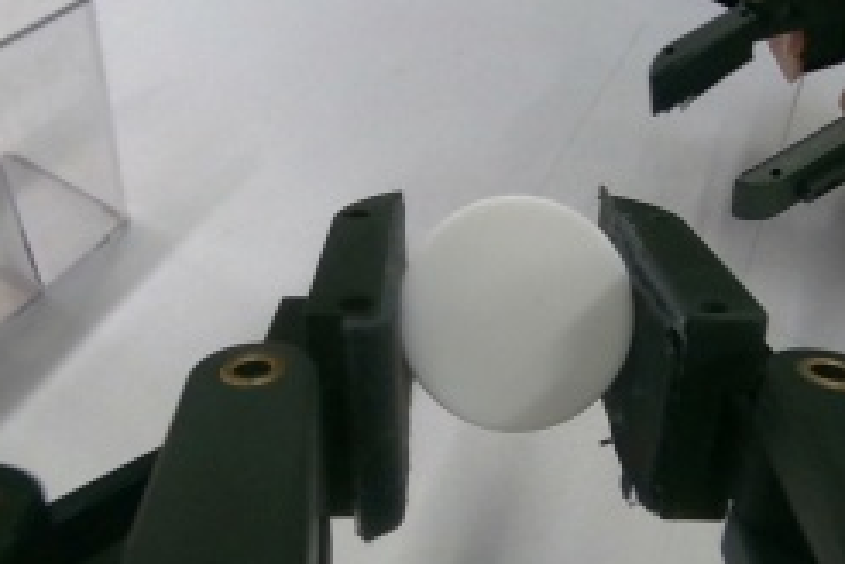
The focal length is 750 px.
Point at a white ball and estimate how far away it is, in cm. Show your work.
Position in the image: (516, 287)
Edges: (516, 197), (516, 431)
Size in the image = 431 - 197 = 234 px
Physical size ≈ 2.9 cm
Depth = focal length · physical size / size in the image = 750 · 2.9 / 234 = 9.3 cm
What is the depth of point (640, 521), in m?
0.232
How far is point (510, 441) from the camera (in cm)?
24.0
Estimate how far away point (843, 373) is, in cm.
7.7
